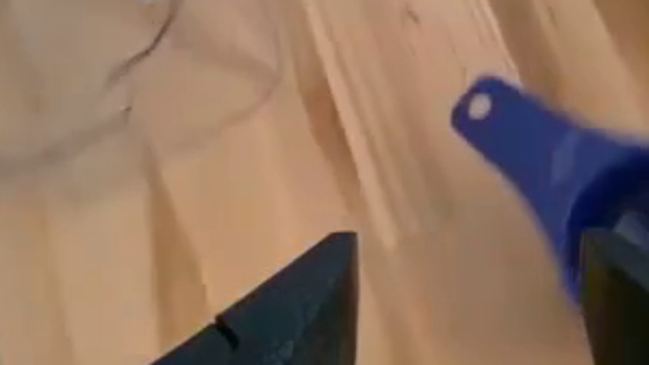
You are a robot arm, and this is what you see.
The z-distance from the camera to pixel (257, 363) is 3 in.
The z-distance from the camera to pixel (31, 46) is 17 in.
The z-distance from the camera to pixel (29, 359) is 16 in.
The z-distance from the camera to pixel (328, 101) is 14 in.
